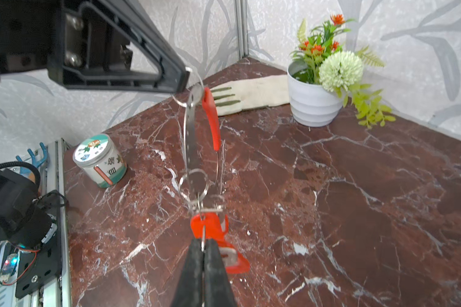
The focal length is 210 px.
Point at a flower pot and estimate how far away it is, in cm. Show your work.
Pixel: (315, 105)
Opposite edges: (288, 82), (331, 120)
Apparent span = √((331 - 288)² + (120 - 82)²) = 57 px
Real span ≈ 12.5 cm
Distance from the camera = focal length · real span / apparent span = 210 · 12.5 / 57 = 46.1 cm
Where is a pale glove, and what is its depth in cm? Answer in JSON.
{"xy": [240, 95], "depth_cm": 60.8}
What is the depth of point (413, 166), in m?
0.37
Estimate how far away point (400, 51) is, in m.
0.44
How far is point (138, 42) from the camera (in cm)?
12.0
